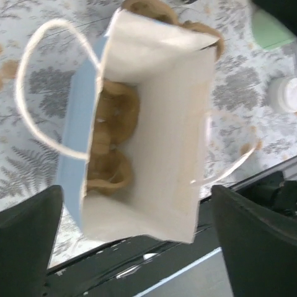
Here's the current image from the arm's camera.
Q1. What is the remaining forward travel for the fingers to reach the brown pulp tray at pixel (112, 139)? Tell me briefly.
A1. 24.5 centimetres ahead.

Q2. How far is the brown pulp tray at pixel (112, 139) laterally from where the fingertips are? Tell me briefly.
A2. For the brown pulp tray at pixel (112, 139): 5.1 centimetres left.

